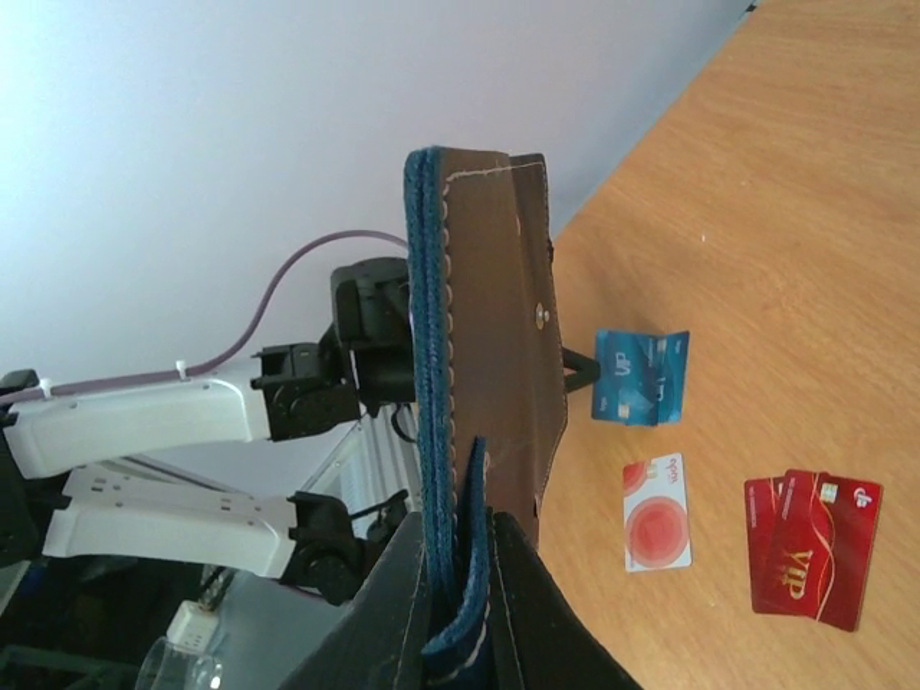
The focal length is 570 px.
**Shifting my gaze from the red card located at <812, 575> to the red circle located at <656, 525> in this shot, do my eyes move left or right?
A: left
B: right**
A: left

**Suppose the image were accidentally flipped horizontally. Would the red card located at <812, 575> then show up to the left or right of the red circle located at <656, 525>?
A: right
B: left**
B: left

